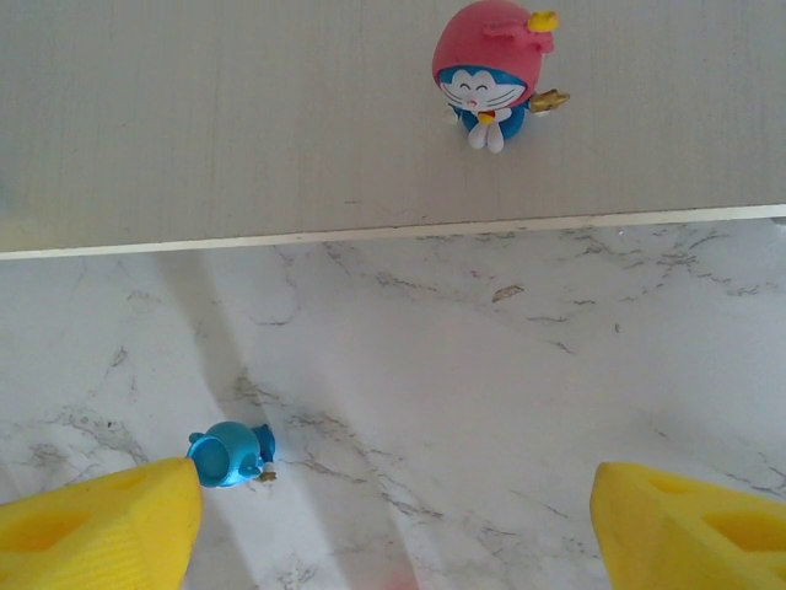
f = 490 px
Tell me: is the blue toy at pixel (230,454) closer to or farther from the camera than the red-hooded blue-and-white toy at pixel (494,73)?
Farther
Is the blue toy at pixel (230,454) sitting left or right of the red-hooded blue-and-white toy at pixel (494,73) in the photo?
Left
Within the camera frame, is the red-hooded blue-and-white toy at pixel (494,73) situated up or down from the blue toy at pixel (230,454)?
Up
